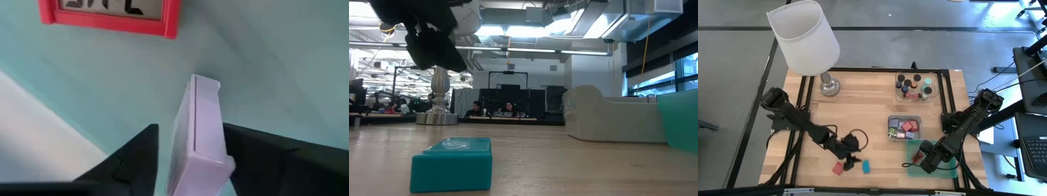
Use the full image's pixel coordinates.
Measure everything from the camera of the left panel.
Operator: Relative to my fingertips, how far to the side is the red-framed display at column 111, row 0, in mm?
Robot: left: 36 millimeters
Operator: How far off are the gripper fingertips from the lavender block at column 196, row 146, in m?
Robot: 0.026 meters
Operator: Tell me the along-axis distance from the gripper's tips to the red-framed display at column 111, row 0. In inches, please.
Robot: 0.4 inches
